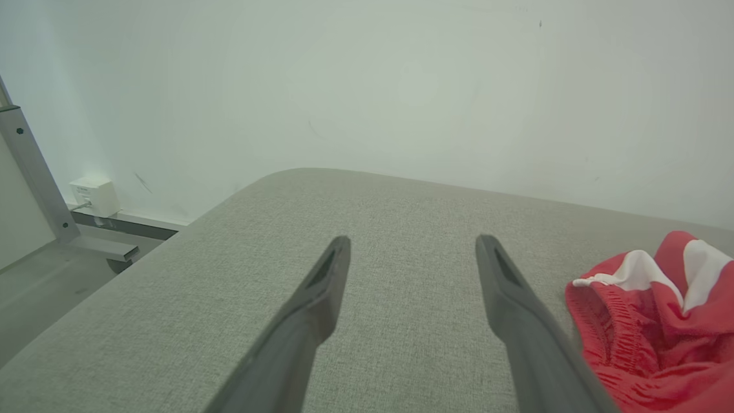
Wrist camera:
The span of the small white box from edge to edge is 9.7 centimeters.
In the depth comparison of the garment at <703, 348> and the small white box, the closer one is the garment.
